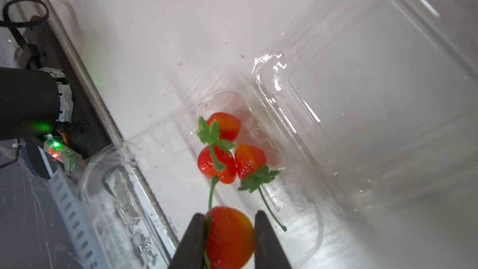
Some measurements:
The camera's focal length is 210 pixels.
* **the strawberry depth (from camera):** 8.1 cm
